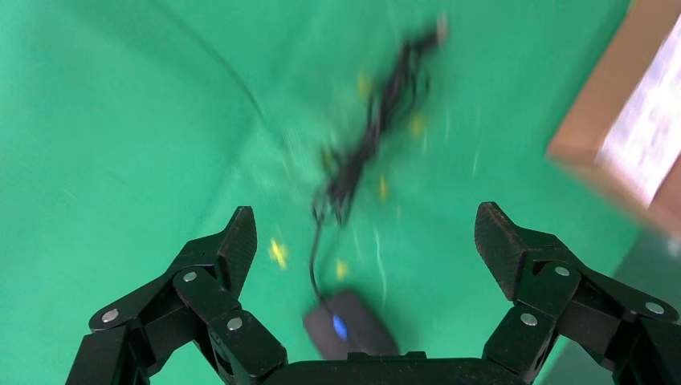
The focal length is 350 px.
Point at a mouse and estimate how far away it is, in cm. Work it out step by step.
Position in the image: (352, 325)
Edge pixels: (321, 355), (376, 315)
Apparent size = √((376 − 321)² + (355 − 315)²) = 68 px
Real size ≈ 6.1 cm
Distance from the camera = focal length × real size ÷ apparent size = 350 × 6.1 ÷ 68 = 31.4 cm
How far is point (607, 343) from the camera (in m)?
0.092
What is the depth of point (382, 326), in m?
0.334
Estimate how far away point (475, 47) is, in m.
0.287
